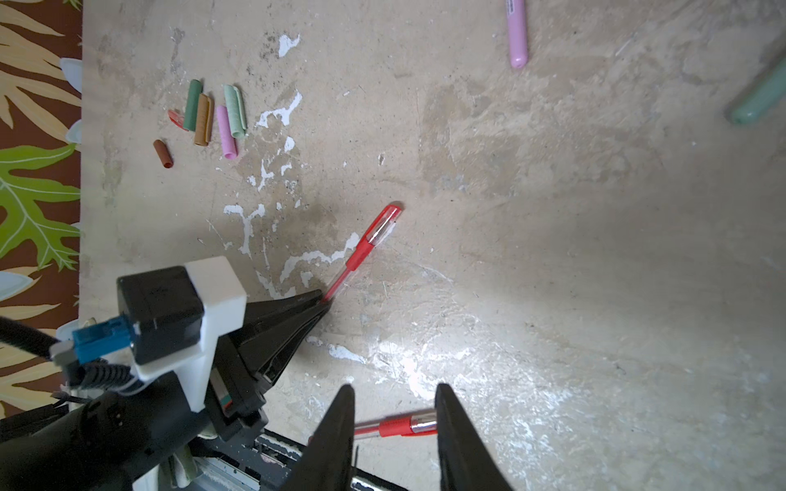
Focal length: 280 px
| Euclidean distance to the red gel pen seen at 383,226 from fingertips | 6 inches |
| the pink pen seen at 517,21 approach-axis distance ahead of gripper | 6 inches |
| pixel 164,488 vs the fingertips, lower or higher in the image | lower |
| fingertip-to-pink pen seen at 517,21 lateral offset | right: 3 inches |
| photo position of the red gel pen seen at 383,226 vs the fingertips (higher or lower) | higher |
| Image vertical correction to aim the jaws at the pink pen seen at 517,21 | up |
